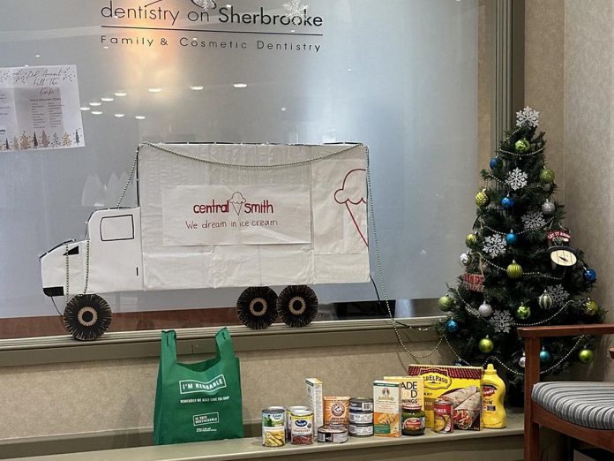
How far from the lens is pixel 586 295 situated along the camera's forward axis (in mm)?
3596

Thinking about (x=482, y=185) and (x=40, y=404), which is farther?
(x=482, y=185)

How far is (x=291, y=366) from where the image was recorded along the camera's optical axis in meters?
3.46

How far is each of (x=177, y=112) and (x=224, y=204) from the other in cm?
46

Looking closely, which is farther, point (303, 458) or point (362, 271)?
point (362, 271)

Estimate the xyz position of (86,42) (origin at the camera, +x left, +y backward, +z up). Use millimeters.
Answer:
(945, -3295, 805)

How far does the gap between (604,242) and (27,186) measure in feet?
8.36

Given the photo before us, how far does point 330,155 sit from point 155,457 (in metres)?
1.52

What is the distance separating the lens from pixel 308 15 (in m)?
3.55

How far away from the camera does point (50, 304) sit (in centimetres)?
325

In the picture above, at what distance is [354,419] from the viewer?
10.3 feet

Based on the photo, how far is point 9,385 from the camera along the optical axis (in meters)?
3.14

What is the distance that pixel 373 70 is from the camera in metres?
3.62

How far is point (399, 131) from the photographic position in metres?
3.66

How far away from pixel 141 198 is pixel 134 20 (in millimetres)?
777

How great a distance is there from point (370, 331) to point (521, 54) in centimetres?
153

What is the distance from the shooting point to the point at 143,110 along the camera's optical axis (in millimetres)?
3365

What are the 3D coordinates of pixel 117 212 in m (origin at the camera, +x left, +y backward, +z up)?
(0.81, -3.29, 0.08)

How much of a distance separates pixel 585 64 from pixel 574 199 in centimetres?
63

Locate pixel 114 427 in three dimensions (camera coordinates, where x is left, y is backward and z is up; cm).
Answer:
(82, -326, -84)

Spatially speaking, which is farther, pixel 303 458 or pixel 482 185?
pixel 482 185
